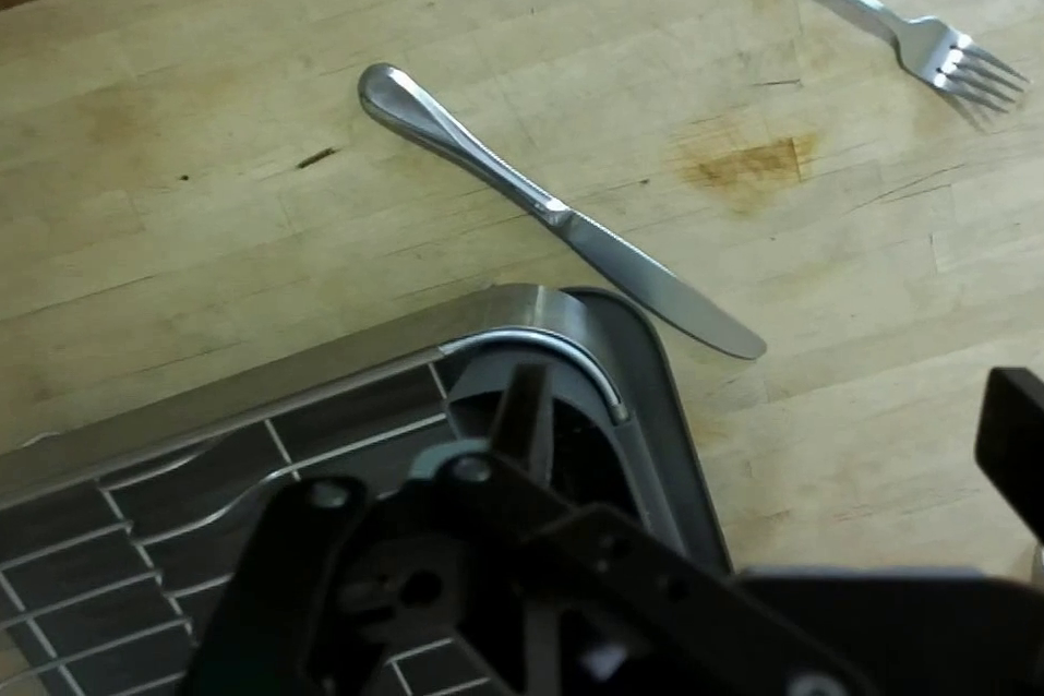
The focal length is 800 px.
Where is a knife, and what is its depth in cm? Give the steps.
Position in the image: (400, 105)
Edge pixels: (361, 76), (761, 354)
Apparent size = √((761 - 361)² + (354 - 76)²) = 487 px
Physical size ≈ 24.9 cm
Distance = focal length · physical size / apparent size = 800 · 24.9 / 487 = 40.9 cm
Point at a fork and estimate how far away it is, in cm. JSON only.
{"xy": [943, 59], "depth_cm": 39.2}
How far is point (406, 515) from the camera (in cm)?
11.2
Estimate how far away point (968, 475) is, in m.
0.46
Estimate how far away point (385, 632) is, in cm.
11.3
